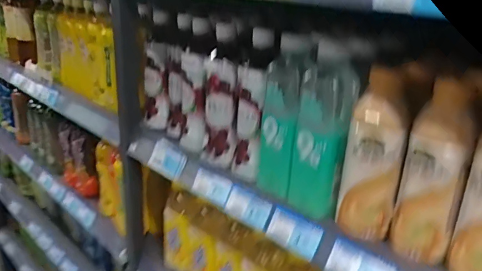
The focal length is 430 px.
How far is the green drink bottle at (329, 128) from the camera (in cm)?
54.2
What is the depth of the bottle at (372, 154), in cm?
49.2
